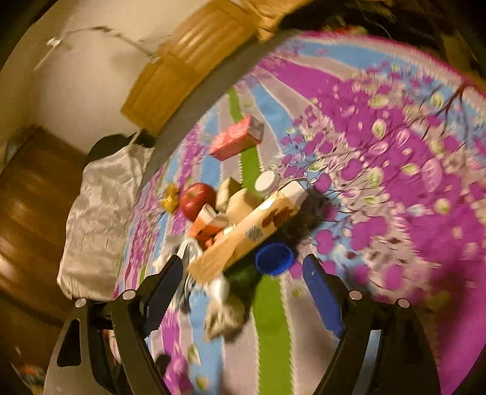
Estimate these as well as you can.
which is smaller irl, the pink box at [235, 138] or the blue cap at [275, 258] Answer: The blue cap
Take the pink box at [235, 138] as the reference point: in the frame, is the long tan carton at [246, 234] up or down from it? Answer: Down
Imagine someone sliding the red apple over to the blue cap at [275, 258]. Right or left, in the image? Answer: Right
Going by the picture alone, is the red apple up or down from the pink box at [235, 138]? One word. Answer: Down
Tell me the move, in the camera's own directions (left/right, up/down, forward/back), that brings the long tan carton at [246, 234] to where the blue cap at [275, 258] is. I need it in mm. Answer: 31 mm to the right, 30 mm down, 23 mm forward
